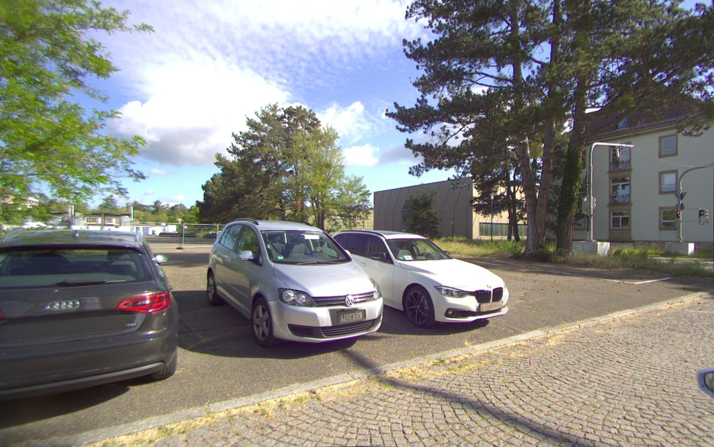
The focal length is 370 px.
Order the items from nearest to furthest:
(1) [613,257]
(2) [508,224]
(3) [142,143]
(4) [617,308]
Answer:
1. (4) [617,308]
2. (3) [142,143]
3. (1) [613,257]
4. (2) [508,224]

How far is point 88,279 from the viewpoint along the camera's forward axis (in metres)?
2.99

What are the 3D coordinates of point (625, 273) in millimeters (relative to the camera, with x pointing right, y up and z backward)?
(9309, -1592, -12832)

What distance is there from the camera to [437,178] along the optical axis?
207 ft

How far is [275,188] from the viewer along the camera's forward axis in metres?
43.7

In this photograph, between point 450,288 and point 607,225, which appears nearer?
point 450,288

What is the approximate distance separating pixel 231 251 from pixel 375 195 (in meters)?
73.5

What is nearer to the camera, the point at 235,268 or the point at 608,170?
the point at 235,268

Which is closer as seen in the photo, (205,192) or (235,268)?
(235,268)

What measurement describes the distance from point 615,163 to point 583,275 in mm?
38854

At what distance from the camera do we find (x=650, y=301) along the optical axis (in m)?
8.39

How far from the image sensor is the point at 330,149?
1735 inches

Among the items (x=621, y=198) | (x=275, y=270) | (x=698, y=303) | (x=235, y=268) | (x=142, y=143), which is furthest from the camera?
(x=621, y=198)

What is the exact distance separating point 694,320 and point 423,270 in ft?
16.4

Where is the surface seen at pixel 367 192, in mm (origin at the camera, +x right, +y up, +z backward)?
(912, 3949, -45300)

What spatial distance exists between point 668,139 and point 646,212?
793cm

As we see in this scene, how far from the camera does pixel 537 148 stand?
21818 mm

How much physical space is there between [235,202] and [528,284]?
149 ft

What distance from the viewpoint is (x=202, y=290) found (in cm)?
787

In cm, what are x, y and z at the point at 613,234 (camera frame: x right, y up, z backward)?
(2783, -82, -4023)

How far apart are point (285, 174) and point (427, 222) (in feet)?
65.4

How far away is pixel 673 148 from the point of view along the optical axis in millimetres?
35842

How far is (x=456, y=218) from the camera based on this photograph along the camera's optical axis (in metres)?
59.6
